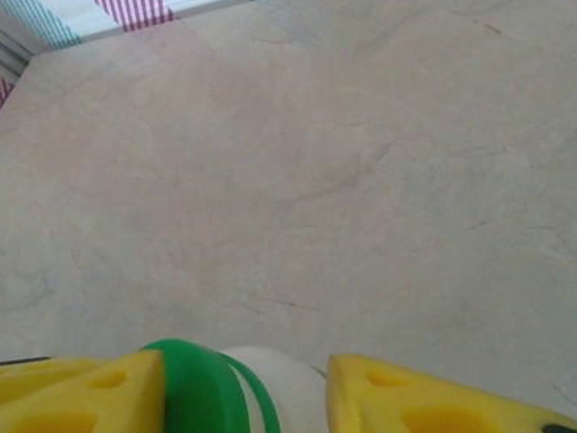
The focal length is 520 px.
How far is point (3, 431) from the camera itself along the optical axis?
0.208 ft

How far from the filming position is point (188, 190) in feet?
0.991

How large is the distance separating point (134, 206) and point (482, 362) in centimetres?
22.9

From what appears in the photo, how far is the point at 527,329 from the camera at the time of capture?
170 mm

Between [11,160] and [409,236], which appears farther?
[11,160]

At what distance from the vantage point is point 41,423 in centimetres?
6.8

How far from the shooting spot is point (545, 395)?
16.0cm

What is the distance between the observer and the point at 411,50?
0.821ft

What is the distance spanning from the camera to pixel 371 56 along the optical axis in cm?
26.4

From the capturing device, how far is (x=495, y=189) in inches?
7.72

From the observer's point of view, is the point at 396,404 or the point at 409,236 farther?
the point at 409,236

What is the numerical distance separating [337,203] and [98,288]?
16.4 cm

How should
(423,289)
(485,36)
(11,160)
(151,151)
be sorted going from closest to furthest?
1. (423,289)
2. (485,36)
3. (151,151)
4. (11,160)

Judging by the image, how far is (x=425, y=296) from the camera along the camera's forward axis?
0.634 feet

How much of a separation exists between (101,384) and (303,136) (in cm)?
20.4

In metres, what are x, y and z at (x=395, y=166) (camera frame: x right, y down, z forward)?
(0.045, -0.021, 0.226)

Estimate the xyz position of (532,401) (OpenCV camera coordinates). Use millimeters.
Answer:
(71, 54, 161)

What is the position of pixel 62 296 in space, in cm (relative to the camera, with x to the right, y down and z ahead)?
(-14.7, 5.2, 32.9)

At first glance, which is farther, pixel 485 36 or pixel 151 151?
pixel 151 151

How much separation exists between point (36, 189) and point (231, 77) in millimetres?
215

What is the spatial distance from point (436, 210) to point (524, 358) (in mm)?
62

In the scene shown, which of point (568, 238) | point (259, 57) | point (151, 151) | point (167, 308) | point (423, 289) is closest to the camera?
point (568, 238)
